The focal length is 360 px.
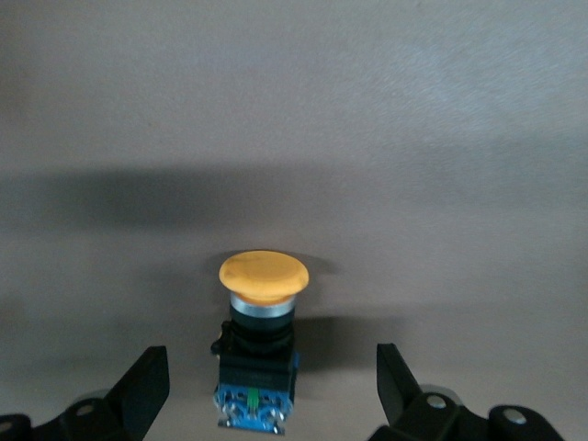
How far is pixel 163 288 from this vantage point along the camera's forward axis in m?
0.183

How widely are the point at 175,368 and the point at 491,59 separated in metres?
0.215

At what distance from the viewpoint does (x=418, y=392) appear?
0.369ft

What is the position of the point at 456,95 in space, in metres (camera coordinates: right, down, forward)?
(0.069, -0.055, 0.152)

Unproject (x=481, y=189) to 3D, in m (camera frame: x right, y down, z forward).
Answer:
(0.084, -0.015, 0.159)

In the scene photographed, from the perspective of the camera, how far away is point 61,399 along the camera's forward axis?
20.3 cm

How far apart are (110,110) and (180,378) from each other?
0.143 metres

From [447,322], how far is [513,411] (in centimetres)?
8.1

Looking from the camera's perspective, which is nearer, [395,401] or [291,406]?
[395,401]

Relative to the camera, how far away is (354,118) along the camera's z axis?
0.157 m

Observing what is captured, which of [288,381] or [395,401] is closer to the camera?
[395,401]

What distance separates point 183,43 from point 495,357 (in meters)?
0.211

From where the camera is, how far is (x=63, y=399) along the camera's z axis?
0.203 metres

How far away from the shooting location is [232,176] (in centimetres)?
16.7

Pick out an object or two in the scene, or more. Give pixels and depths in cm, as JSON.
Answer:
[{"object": "yellow-capped button", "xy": [259, 338], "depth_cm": 15.5}]

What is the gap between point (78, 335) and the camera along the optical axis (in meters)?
0.193

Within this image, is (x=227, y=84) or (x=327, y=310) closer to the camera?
(x=227, y=84)

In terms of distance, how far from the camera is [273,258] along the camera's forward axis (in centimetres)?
16.1
